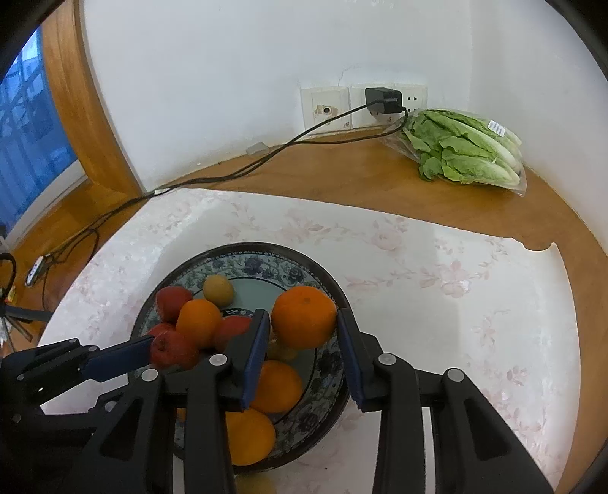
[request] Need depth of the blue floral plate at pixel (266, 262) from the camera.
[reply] 7.5 inches
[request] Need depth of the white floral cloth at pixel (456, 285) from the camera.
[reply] 6.3 inches
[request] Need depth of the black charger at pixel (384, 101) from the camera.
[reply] 11.7 inches
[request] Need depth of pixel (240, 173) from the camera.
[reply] 13.3 inches
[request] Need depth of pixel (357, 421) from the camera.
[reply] 4.5 inches
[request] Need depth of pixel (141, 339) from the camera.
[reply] 4.5 inches
